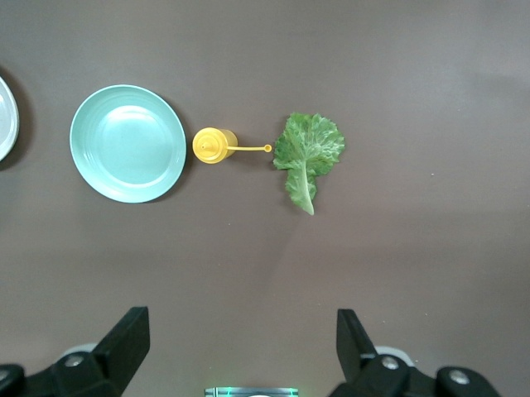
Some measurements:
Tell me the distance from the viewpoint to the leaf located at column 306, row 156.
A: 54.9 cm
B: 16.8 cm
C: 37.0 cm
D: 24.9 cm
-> A
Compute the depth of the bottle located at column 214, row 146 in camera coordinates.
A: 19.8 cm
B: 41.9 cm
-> B
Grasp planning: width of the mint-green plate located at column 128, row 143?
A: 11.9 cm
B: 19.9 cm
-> B
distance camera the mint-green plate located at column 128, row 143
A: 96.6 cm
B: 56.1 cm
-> B
